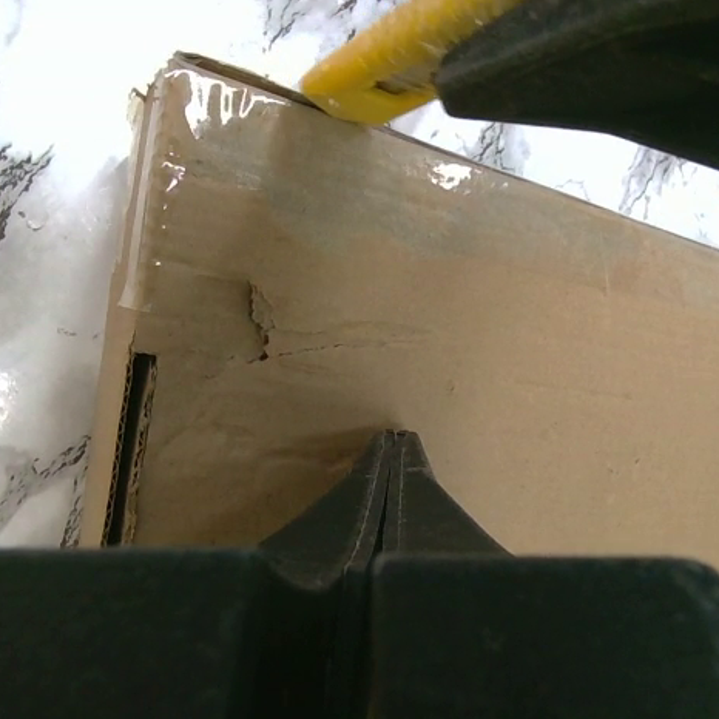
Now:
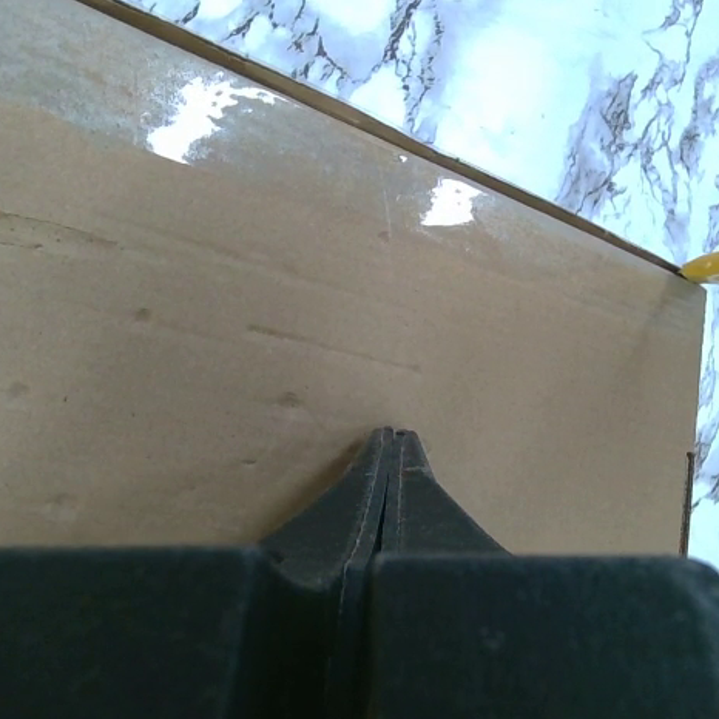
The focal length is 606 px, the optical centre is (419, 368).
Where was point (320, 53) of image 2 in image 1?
hidden
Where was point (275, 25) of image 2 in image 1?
out of view
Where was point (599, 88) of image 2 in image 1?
hidden
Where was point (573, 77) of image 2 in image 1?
hidden
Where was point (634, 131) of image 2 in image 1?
hidden
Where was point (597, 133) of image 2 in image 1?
hidden
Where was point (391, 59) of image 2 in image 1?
hidden
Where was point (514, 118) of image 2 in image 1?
hidden
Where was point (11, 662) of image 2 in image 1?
on the gripper
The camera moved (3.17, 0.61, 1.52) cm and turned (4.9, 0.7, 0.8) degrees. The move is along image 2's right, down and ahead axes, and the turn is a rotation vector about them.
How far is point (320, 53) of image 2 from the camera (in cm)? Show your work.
Same point in image 1: hidden, so can't triangulate
Estimated depth ~ 21.7 cm
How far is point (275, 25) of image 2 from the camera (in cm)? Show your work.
Same point in image 1: out of view, so can't triangulate
Estimated depth ~ 20.9 cm
